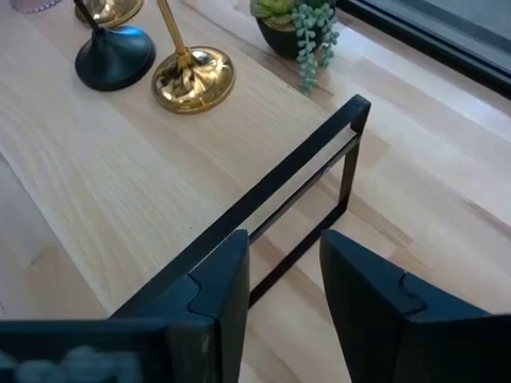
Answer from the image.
Horizontal alignment with the black stem at pixel column 98, row 31 requires moving which way, left or right?

Should be left.

How far forward is the black stem at pixel column 98, row 31, measured from the fingertips along where the gripper points? Round it.

21 cm ahead.

Where is the gold stem at pixel column 169, row 20 relative to my fingertips, in my own frame? Round it.

That's 7 cm to the left, 8 cm up and 16 cm forward.

In the end effector's frame, where vertically is the black stem at pixel column 98, row 31 compared with the gripper's line of pointing? Round it.

A correction of 8 cm up.

